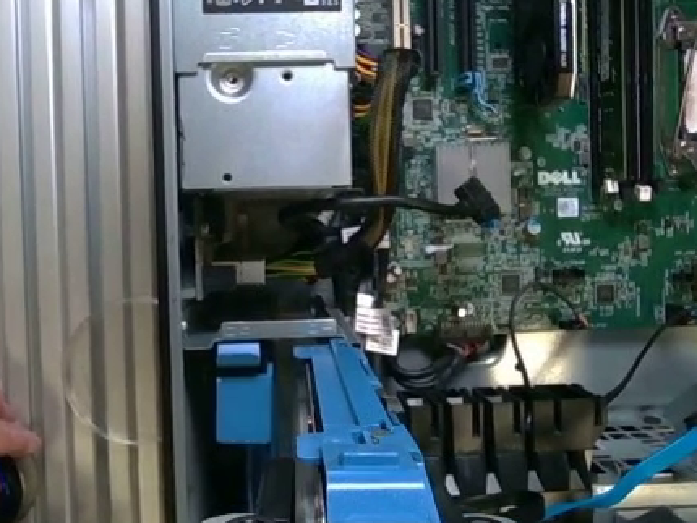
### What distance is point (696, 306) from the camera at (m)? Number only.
0.394

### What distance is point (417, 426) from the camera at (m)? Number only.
0.319

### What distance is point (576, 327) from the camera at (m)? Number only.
0.398

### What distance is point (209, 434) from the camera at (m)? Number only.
0.275

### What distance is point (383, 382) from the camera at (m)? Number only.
0.398

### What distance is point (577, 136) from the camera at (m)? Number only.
0.395

